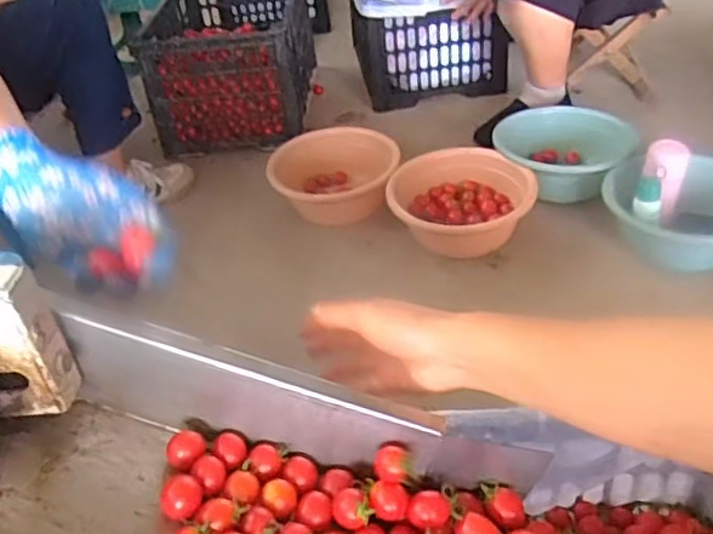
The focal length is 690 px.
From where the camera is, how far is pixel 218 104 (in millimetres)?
1530

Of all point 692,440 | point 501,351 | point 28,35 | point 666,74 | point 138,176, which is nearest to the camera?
point 692,440

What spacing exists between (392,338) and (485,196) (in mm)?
868

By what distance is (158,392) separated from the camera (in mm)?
485

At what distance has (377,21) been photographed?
157.7 centimetres

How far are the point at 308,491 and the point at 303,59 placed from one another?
49.36 inches

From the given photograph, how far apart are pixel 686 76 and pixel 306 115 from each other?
2.899 feet

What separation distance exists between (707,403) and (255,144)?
4.484 ft

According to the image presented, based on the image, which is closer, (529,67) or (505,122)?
(505,122)

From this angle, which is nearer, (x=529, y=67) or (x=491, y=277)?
(x=491, y=277)

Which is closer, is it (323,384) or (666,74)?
(323,384)

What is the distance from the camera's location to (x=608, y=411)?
0.41 metres

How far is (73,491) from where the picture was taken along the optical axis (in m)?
0.45

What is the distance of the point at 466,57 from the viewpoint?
1.67 metres

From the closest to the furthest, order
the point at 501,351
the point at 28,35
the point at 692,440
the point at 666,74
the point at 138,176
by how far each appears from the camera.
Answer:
the point at 692,440 → the point at 501,351 → the point at 28,35 → the point at 138,176 → the point at 666,74

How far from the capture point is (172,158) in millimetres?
1612

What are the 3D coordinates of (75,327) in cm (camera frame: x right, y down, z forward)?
(-18.7, 4.0, 45.7)

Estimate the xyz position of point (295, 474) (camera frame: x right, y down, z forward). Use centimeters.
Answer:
(-4.2, 14.3, 48.1)

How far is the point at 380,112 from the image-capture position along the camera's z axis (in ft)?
5.55

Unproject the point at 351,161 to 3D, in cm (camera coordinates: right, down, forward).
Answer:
(-1.2, -21.9, 142.0)

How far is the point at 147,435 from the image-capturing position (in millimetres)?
493

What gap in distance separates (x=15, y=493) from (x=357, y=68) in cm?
134.1

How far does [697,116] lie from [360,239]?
2.695 feet
